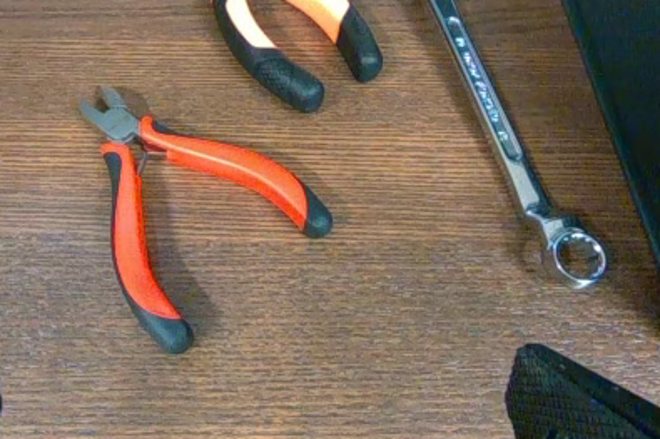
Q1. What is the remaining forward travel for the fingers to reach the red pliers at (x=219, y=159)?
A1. Around 113 mm forward.

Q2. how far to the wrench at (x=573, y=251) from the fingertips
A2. Approximately 151 mm.

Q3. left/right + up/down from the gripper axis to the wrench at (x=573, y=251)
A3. Go 114 mm right and 34 mm down.

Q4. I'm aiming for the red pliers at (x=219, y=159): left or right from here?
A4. The red pliers at (x=219, y=159)? left.

